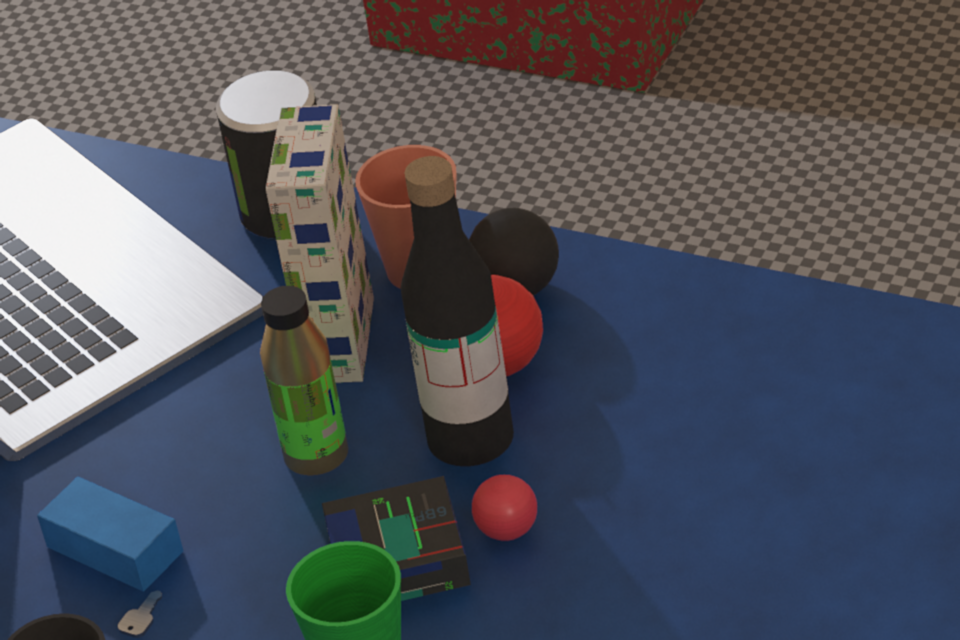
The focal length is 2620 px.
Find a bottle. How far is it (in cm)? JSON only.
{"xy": [453, 326], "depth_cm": 169.5}
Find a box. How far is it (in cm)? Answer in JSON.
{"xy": [406, 533], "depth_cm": 169.4}
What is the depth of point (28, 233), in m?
2.008
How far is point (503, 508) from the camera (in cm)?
169.2
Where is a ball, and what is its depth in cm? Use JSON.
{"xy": [504, 507], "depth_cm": 169.2}
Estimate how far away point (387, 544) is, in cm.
168.9
